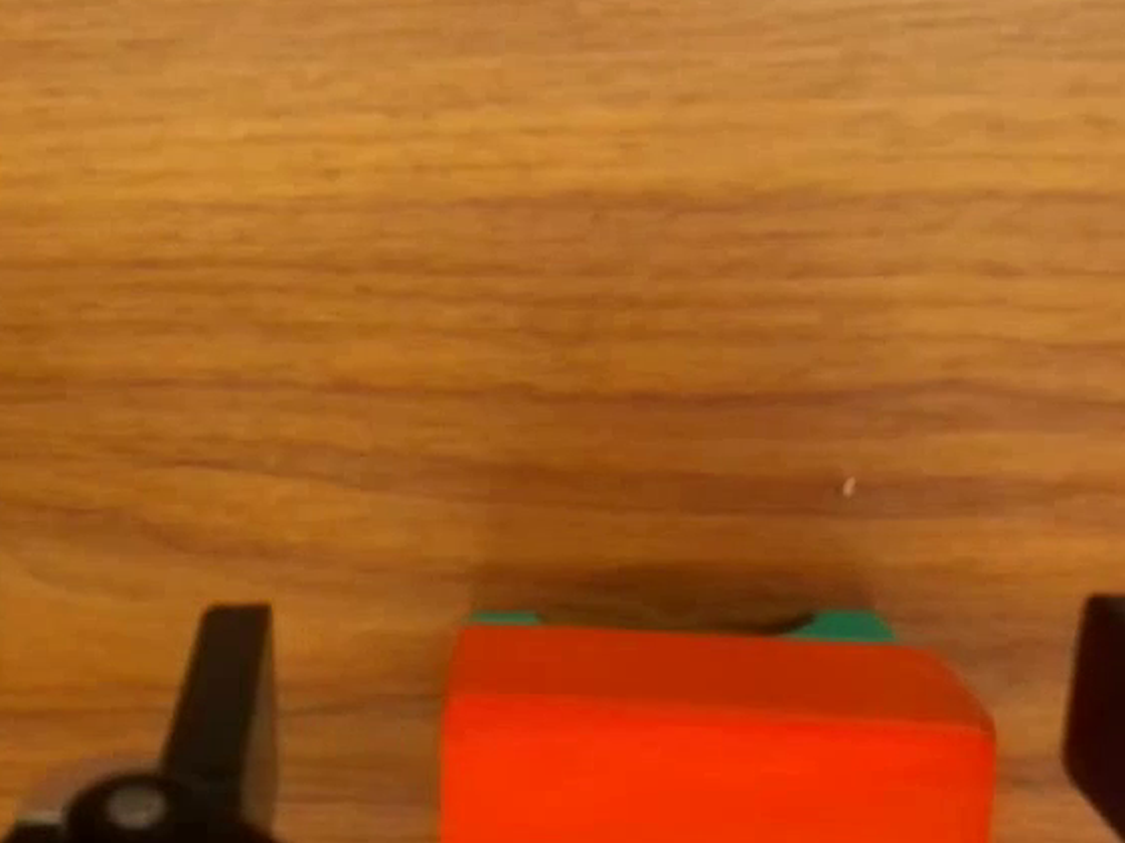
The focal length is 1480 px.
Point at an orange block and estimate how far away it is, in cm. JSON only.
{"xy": [715, 805], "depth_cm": 17.4}
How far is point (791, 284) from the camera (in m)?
0.216
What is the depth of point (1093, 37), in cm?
20.6
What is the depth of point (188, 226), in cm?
22.4
